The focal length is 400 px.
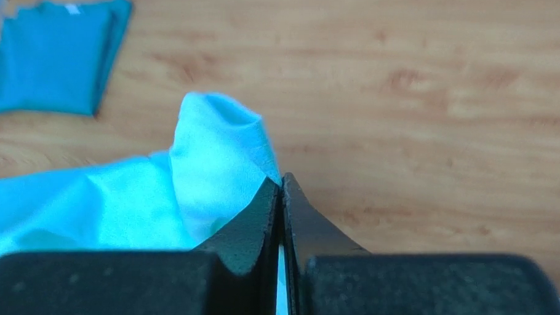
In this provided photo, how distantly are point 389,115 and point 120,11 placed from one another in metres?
0.478

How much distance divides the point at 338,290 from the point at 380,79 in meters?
0.528

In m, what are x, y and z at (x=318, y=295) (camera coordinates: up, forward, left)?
(-0.011, 0.033, -0.003)

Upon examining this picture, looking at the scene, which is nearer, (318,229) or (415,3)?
(318,229)

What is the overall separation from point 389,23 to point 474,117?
0.587 feet

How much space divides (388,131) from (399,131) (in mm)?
14

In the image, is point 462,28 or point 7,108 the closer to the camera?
point 462,28

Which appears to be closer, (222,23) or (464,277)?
(464,277)

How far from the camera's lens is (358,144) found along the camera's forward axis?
509 mm

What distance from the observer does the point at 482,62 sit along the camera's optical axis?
506mm

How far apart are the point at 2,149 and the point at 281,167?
46.1 cm

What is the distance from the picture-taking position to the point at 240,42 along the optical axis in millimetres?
600

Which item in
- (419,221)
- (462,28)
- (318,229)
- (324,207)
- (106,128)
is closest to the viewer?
(318,229)

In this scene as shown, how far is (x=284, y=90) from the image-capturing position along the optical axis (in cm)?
55.7

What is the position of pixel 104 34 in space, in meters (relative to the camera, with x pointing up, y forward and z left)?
(0.202, 0.637, 0.287)

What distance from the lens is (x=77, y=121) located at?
2.032ft

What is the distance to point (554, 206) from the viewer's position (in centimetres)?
43.7

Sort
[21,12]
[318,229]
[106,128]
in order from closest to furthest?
[318,229] → [106,128] → [21,12]

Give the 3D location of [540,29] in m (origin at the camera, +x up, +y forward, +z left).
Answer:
(0.168, 0.503, -0.342)

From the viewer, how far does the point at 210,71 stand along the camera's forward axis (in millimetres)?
595

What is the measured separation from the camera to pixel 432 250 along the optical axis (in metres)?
0.452

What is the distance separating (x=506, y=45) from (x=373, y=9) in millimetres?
185

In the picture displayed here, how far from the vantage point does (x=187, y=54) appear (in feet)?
2.018
